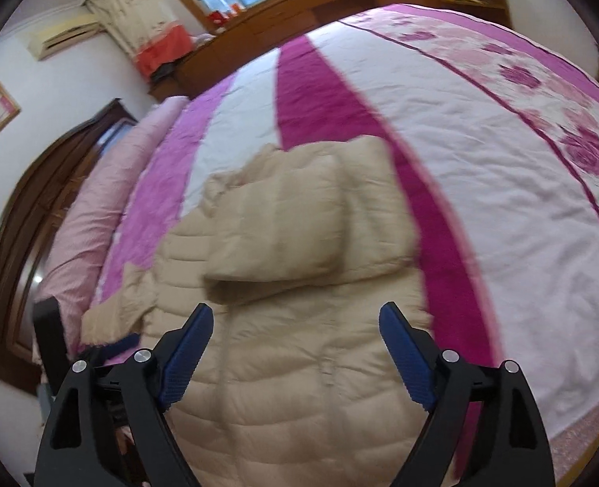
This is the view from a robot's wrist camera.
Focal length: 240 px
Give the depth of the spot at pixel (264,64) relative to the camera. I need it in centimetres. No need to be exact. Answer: 94
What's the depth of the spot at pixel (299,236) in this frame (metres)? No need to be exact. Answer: 0.22
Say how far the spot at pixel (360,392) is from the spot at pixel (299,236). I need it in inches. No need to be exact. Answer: 6
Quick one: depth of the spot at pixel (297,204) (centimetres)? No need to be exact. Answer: 23
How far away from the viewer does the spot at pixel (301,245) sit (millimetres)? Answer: 212
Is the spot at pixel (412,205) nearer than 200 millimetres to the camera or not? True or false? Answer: false
